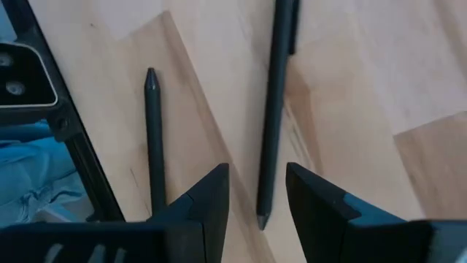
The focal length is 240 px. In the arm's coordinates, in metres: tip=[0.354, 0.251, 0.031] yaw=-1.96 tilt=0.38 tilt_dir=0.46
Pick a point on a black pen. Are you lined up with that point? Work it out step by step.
Black pen: pixel (271, 123)
Where the gripper would land: (269, 160)
Offset right in the image ≈ 0.001 m
Offset up in the image ≈ 0.021 m
Image right, in the arm's axes = (cos(yaw), sin(yaw)) = (cos(-1.96), sin(-1.96)) = (-0.379, -0.925)
Image up, in the arm's axes = (-sin(yaw), cos(yaw)) = (0.925, -0.379)
Move = offset right · image right + offset up · image up = 0.001 · (-0.379, -0.925) + 0.021 · (0.925, -0.379) = (0.019, -0.009) m
Target = tip + move = (0.354, 0.251) + (0.019, -0.009) = (0.373, 0.242) m
Distance to move = √(0.019² + (-0.009)²) = 0.021 m
Lined up (within 0.02 m)? 0.021 ≥ 0.02, so no
